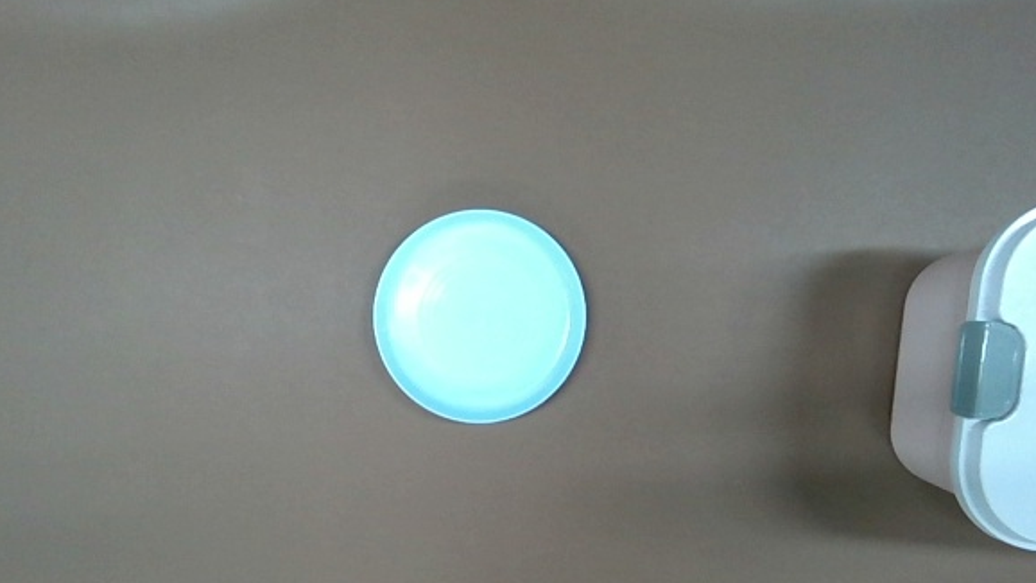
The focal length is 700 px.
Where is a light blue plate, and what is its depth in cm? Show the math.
Location: (481, 314)
Edge pixels: (373, 317), (587, 317)
Size in the image = 587 - 373 = 214 px
Actual size ~ 18.7 cm
Distance from the camera = focal length * actual size / size in the image = 700 * 18.7 / 214 = 61.2 cm
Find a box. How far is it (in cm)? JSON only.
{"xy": [1018, 474], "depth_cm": 46.3}
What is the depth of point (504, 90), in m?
0.614
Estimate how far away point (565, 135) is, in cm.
61.4
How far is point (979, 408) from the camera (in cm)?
45.9
